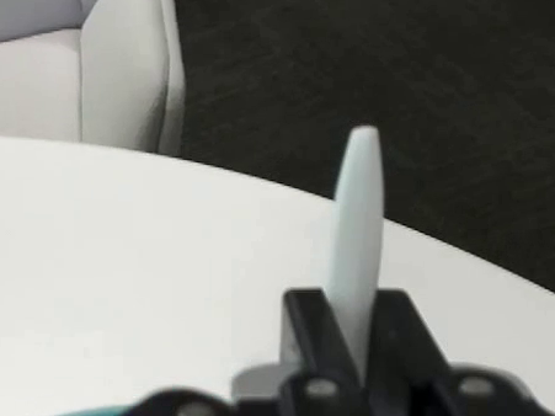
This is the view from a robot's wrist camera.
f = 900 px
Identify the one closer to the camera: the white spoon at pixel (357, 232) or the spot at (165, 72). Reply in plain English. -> The white spoon at pixel (357, 232).
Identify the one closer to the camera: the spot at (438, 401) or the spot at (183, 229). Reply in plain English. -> The spot at (438, 401).
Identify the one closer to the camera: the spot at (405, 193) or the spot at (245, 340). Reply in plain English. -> The spot at (245, 340).
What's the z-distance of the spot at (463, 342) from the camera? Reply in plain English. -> About 0.317 m.
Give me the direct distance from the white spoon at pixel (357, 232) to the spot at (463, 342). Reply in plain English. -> It's about 0.153 m.
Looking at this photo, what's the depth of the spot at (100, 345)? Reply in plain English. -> Close to 0.320 m.
